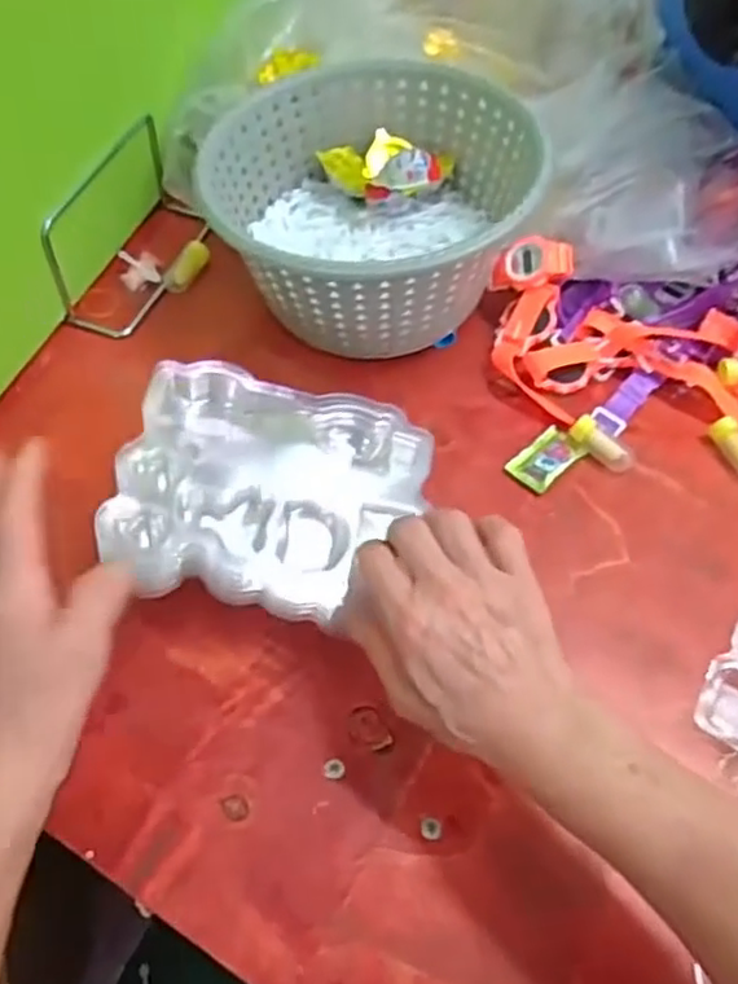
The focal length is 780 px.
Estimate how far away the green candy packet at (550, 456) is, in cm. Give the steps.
Edges: (518, 482), (569, 435)
Actual size ≈ 4.7 cm
Size in pixels = √((569 − 518)² + (482 − 435)²) = 69 px
Distance = focal length × actual size ÷ size in pixels = 780 × 4.7 ÷ 69 = 53.1 cm
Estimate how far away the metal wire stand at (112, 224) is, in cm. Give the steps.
Edges: (150, 115), (116, 339)
Actual size ≈ 17.1 cm
Size in pixels = √((150 − 116)² + (339 − 115)²) = 227 px
Distance = focal length × actual size ÷ size in pixels = 780 × 17.1 ÷ 227 = 58.8 cm
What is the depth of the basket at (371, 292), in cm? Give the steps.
Edges: (193, 186), (547, 186)
Actual size ≈ 25.5 cm
Size in pixels = 547 − 193 = 354 px
Distance = focal length × actual size ÷ size in pixels = 780 × 25.5 ÷ 354 = 56.2 cm
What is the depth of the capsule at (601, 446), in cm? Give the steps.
Edges: (575, 420), (628, 469)
Actual size ≈ 4.9 cm
Size in pixels = √((628 − 575)² + (469 − 420)²) = 72 px
Distance = focal length × actual size ÷ size in pixels = 780 × 4.9 ÷ 72 = 53.1 cm
